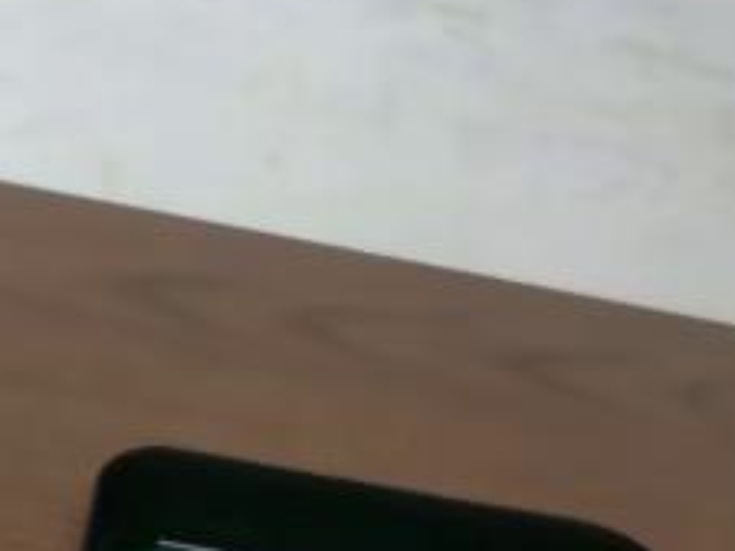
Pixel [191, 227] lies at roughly 58cm from the camera.
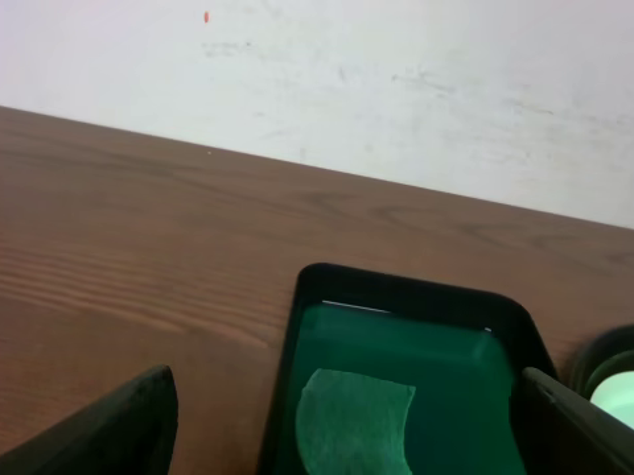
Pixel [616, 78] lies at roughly 48cm from the camera.
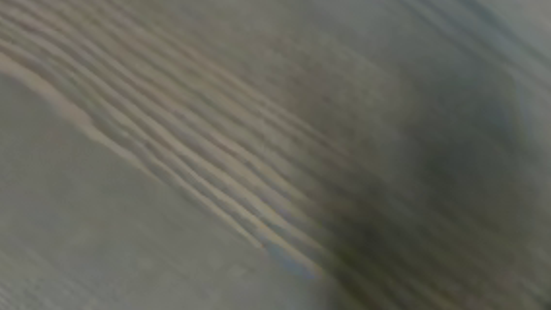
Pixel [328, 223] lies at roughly 36cm from the camera.
